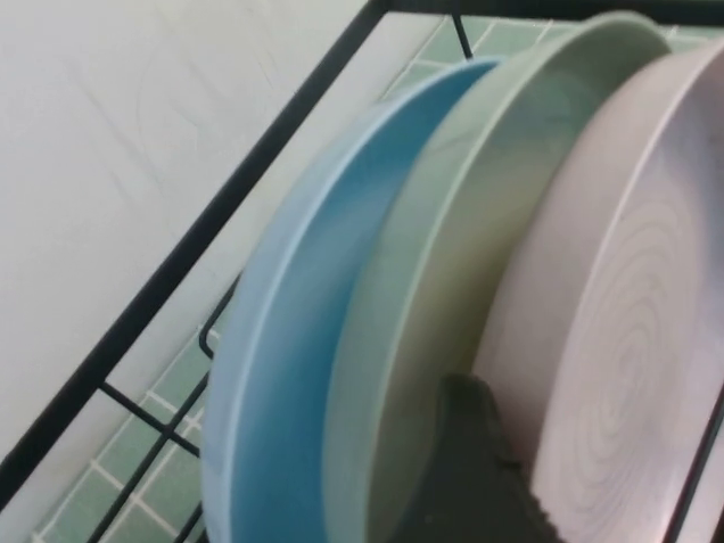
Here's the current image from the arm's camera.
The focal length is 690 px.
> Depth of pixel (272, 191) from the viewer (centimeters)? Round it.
About 47 cm.
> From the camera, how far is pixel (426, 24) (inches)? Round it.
About 21 in.
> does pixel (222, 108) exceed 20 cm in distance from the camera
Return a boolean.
True
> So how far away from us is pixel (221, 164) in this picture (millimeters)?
About 441 mm.
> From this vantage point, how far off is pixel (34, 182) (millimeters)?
About 351 mm.
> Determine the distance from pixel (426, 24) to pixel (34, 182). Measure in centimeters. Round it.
About 32 cm.
